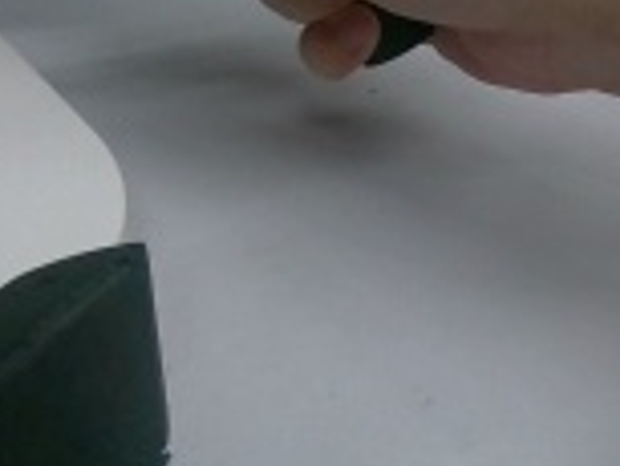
(1) Distance of pixel 549,123 from camera < 50 cm? True or false?
Solution: true
(2) Could you tell me how far apart pixel 34,127 and pixel 322,455 really are?
Solution: roughly 9.5 cm
(3) What depth would a depth sensor at the camera report for pixel 34,127?
Solution: roughly 20.9 cm
(4) Give the depth of pixel 472,38 relative to the camera.
Solution: roughly 23.4 cm
